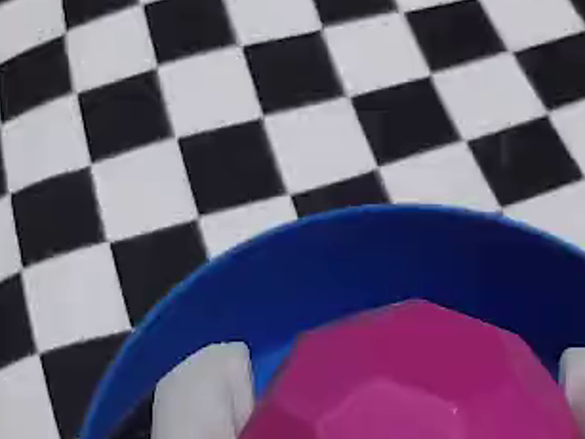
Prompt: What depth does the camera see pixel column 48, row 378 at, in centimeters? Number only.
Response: 20.0

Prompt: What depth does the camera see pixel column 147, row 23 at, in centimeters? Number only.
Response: 24.3

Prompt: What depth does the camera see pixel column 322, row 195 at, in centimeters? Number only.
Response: 21.8

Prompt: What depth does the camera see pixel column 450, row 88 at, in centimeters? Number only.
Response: 23.0

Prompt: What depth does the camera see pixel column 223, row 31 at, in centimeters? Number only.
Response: 24.1

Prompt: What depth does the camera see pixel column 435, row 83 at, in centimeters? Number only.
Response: 23.1

